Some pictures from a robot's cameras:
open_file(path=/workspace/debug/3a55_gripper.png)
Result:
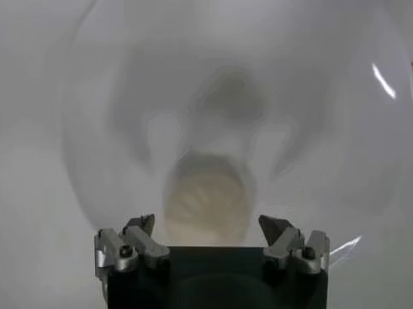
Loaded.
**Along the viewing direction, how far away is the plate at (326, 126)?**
10.8 in.

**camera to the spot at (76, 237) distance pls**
10.6 in.

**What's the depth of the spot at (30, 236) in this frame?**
10.4 in.

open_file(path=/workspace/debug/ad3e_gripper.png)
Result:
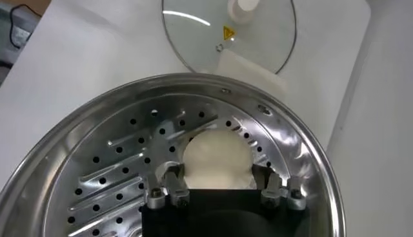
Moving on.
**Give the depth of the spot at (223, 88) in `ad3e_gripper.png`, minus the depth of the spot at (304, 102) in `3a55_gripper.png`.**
-2.7 in.

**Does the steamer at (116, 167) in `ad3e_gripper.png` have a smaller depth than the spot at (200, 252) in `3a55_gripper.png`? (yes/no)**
No.

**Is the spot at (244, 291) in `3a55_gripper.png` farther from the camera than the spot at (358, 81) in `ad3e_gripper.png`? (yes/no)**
No.

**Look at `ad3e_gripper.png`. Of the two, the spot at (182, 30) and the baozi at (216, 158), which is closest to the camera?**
The baozi at (216, 158).

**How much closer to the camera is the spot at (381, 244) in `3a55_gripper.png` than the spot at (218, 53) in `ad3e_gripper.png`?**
4.0 in.

